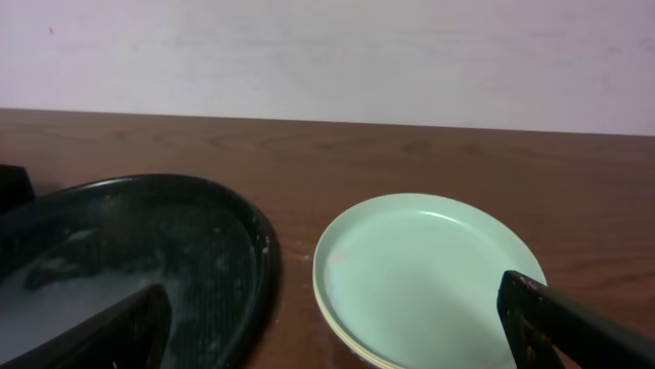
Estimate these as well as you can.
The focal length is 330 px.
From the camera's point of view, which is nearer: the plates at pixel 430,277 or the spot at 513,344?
The nearer one is the spot at 513,344.
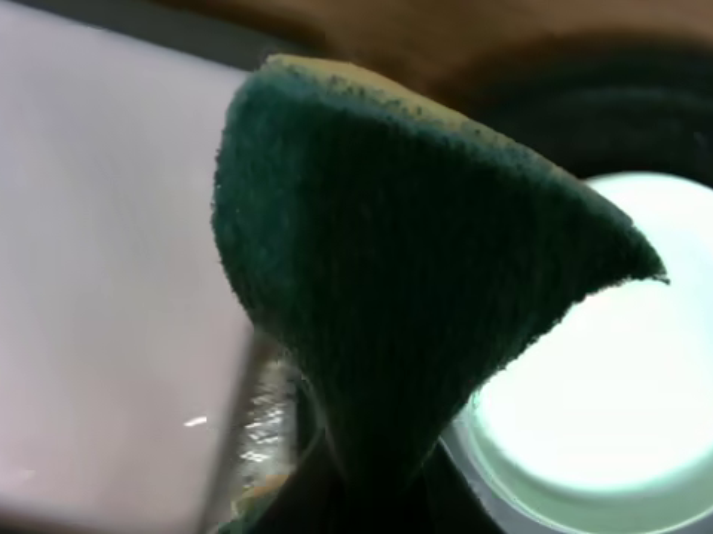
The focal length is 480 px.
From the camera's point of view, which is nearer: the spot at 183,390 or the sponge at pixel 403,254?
The nearer one is the sponge at pixel 403,254.
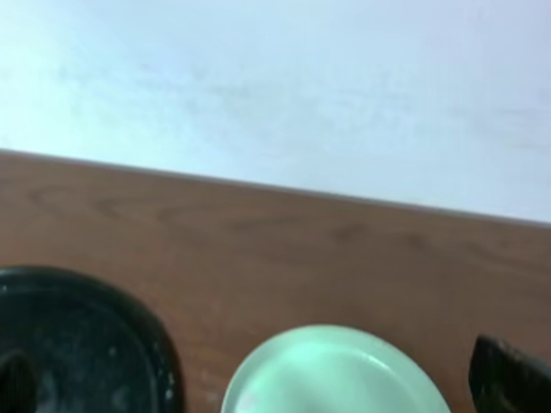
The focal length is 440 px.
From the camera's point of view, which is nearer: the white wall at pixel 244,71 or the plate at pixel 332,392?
The nearer one is the plate.
